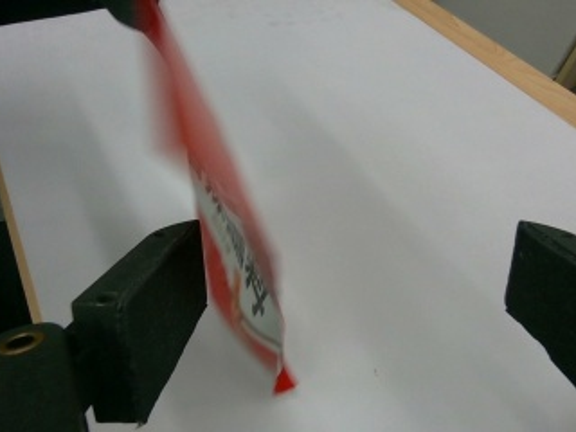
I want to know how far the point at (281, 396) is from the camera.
About 23 cm.
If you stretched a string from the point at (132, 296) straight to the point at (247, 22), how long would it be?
Best guess: 49 cm.
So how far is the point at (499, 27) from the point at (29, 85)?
About 154 cm.
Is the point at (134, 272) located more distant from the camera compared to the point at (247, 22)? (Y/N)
N
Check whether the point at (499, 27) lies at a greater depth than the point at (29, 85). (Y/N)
Y
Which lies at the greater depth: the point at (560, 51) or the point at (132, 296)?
That would be the point at (560, 51).
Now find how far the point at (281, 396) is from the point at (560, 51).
Best guess: 153 cm.
